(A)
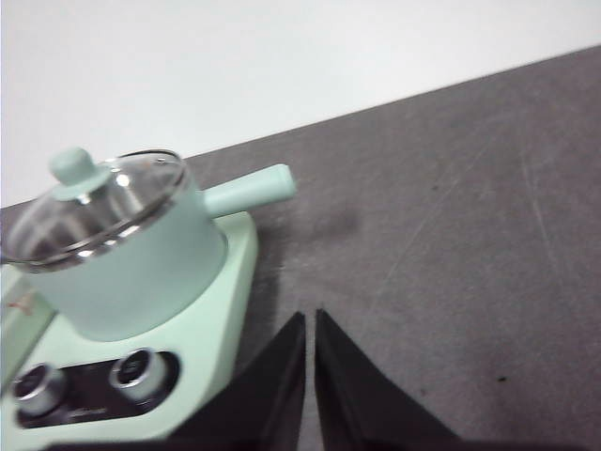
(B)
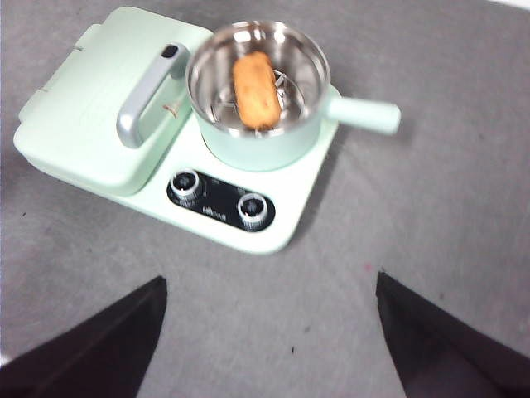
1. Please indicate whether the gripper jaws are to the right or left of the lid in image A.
Right.
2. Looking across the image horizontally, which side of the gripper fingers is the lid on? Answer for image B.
Left.
